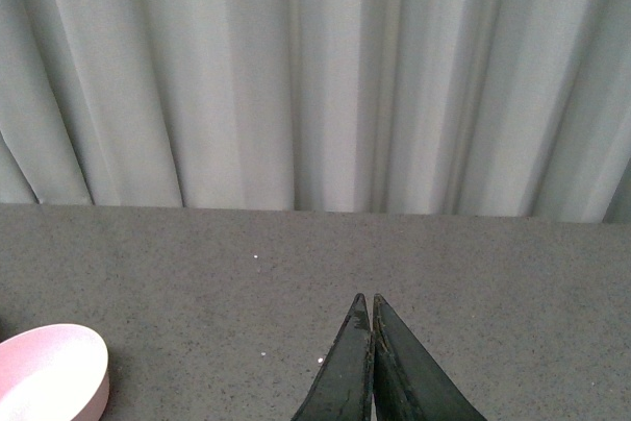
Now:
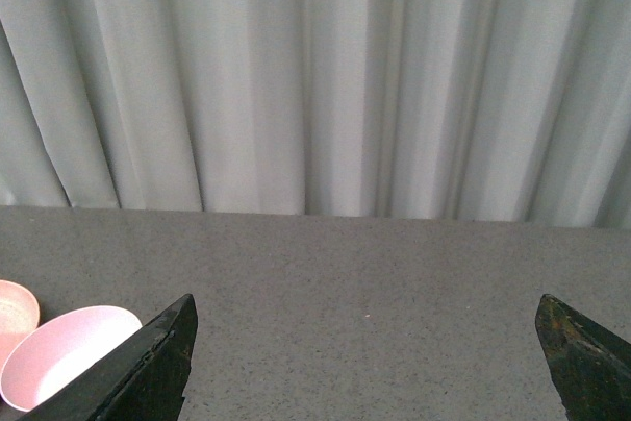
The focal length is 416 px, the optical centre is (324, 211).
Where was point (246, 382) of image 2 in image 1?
[226, 410]
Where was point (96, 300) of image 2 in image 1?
[60, 312]
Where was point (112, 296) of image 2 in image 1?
[80, 307]
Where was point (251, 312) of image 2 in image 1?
[234, 324]
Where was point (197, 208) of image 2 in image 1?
[176, 204]
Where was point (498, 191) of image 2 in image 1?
[502, 184]
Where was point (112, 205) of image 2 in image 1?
[84, 201]
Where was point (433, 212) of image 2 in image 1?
[433, 206]
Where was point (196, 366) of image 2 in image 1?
[170, 390]
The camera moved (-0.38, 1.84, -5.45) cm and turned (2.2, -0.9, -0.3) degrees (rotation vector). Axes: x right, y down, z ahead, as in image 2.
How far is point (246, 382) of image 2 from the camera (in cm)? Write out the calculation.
In image 1: (226, 410)
Lens distortion: small
Corrected for the turn = (226, 410) rotated by (-2.2, 0.9, 0.3) degrees = (230, 429)
Disparity in y = 429 − 382 = 47 px
Pixels from centre = 429 − 211 = 218 px
Depth = (focal length × move down − pixels from centre × move ahead) ÷ disparity = (416 × 1.84 − 218 × (-5.45)) ÷ 47 = (765.44 − (-1188.1)) ÷ 47 = 1953.54 ÷ 47 = 41.6 cm
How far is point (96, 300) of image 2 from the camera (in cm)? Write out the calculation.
In image 1: (60, 312)
Lens distortion: small
Corrected for the turn = (60, 312) rotated by (-2.2, 0.9, 0.3) degrees = (66, 327)
Disparity in x = 66 − 96 = -30 px
Pixels from centre = 66 − 324 = -258 px
Depth = (focal length × move right − pixels from centre × move ahead) ÷ disparity = (416 × (-0.38) − (-258) × (-5.45)) ÷ (-30) = (-158.08 − 1406.1) ÷ (-30) = -1564.18 ÷ (-30) = 52.1 cm
